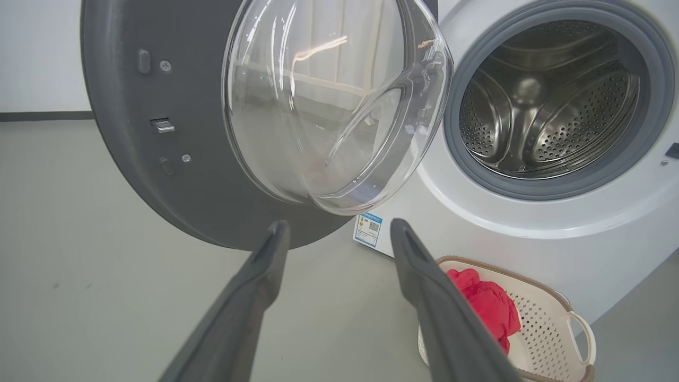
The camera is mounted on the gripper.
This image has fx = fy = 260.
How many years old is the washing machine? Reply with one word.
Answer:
Unknown
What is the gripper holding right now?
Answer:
The gripper isn't holding anything; its fingers are open and empty.
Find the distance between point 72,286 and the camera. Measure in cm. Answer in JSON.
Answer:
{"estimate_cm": 55.9}
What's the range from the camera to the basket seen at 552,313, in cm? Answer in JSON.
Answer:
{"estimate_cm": 55.8}
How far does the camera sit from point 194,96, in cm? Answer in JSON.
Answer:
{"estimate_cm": 21.5}
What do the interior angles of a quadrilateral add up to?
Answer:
360 degrees
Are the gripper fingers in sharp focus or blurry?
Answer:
Somewhat blurry
